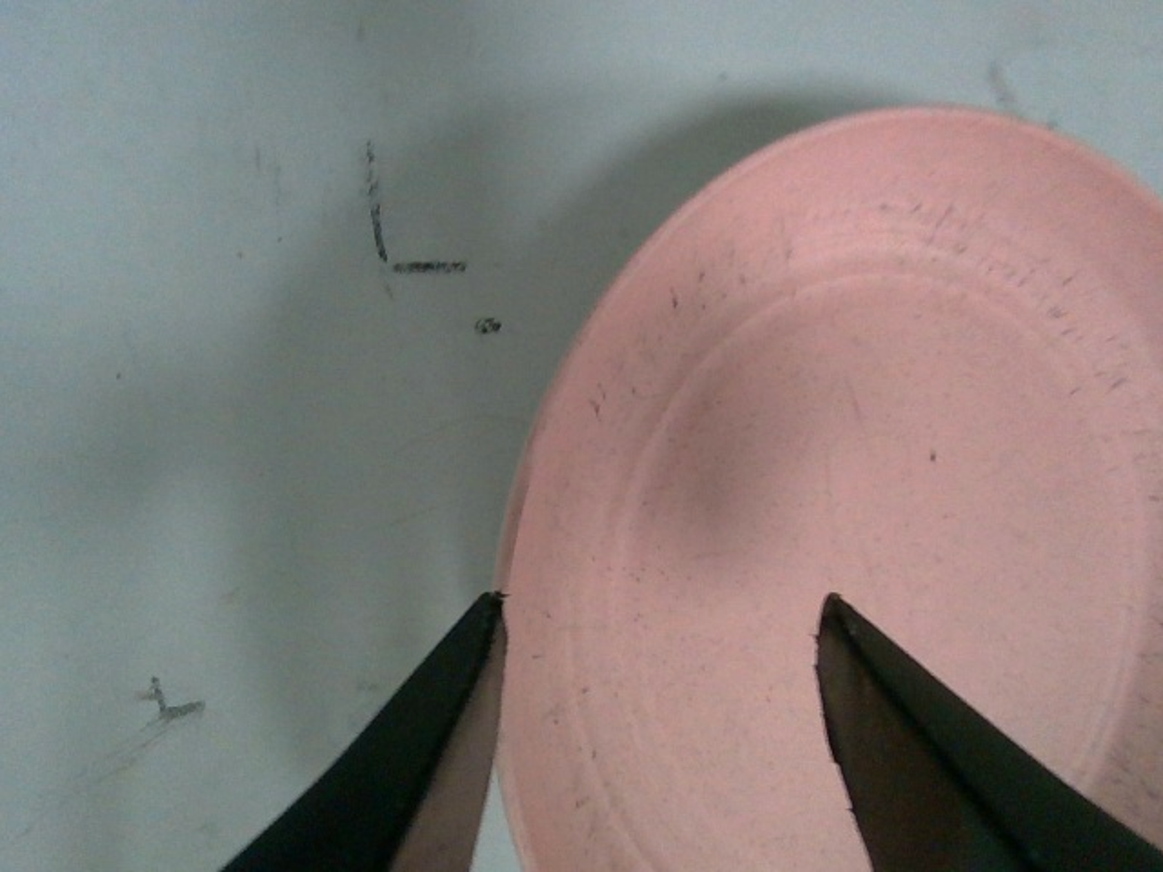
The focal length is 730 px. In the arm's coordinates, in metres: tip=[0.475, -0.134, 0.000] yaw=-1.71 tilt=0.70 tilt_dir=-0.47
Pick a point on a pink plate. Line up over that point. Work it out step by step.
Pink plate: pixel (869, 380)
Spot straight below the gripper: (553, 578)
Error right in the picture ≈ 0.084 m
Error up in the picture ≈ 0.050 m
Picture right, in the arm's axes = (cos(yaw), sin(yaw)) = (cos(-1.71), sin(-1.71)) = (-0.139, -0.990)
Picture up, in the arm's axes = (-sin(yaw), cos(yaw)) = (0.990, -0.139)
Move = error right × picture right + error up × picture up = 0.084 × (-0.139, -0.990) + 0.050 × (0.990, -0.139) = (0.038, -0.090) m
Target = tip + move = (0.475, -0.134) + (0.038, -0.090) = (0.513, -0.224) m
Distance to move = √(0.038² + (-0.090)²) = 0.098 m
Lined up before moving (within 0.02 m)? 0.098 ≥ 0.02, so no
